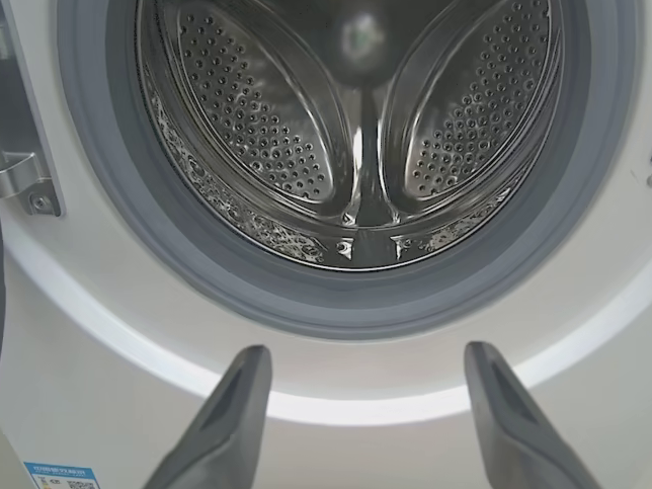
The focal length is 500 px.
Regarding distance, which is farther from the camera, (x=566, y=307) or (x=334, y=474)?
(x=334, y=474)

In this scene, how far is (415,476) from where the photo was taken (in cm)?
43.8

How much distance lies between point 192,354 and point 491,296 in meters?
0.228

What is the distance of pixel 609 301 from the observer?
1.018 feet

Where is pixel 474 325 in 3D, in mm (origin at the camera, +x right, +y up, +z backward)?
(107, -59, -347)

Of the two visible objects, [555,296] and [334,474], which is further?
[334,474]

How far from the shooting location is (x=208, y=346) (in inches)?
14.96

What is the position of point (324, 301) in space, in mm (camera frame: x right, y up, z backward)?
(-1, -42, -361)

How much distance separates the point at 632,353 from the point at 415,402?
165 mm

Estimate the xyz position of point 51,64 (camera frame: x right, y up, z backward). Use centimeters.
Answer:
(-15.1, 9.9, -29.1)

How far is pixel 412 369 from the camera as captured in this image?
374 millimetres

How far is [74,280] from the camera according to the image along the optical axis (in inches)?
13.84

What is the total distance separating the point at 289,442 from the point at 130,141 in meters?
0.274

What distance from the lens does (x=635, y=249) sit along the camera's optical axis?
0.294 metres

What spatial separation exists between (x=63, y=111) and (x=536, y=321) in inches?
12.85

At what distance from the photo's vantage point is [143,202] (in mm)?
331

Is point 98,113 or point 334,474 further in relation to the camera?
point 334,474

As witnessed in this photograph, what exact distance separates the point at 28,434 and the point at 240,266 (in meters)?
0.274

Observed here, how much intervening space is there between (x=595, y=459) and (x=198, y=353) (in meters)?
0.348

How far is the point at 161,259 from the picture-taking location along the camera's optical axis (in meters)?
0.350

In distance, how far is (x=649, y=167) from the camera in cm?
27.6
